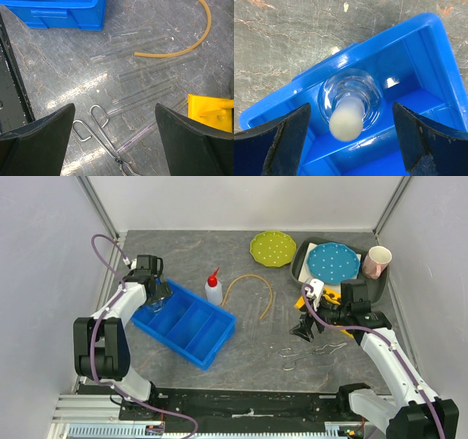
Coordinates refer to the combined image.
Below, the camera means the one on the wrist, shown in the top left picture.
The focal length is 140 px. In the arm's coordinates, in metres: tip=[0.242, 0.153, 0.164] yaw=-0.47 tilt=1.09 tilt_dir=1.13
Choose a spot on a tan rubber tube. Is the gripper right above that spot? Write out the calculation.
Tan rubber tube: pixel (183, 51)
Going straight down, the gripper lands at: (119, 115)
Gap right in the image: about 0.140 m
Gap up in the image: about 0.133 m
Image right, in the arm's axes = (cos(yaw), sin(yaw)) = (cos(-0.47), sin(-0.47)) = (0.892, -0.453)
Image up, in the arm's axes = (-sin(yaw), cos(yaw)) = (0.453, 0.892)
Move = gap right * image right + gap up * image up = 0.140 * (0.892, -0.453) + 0.133 * (0.453, 0.892) = (0.185, 0.055) m
Goal = tip + move = (0.242, 0.153) + (0.185, 0.055) = (0.427, 0.208) m
Distance to move = sqrt(0.185^2 + 0.055^2) = 0.193 m
Lined up (within 0.02 m)? 0.193 >= 0.02, so no
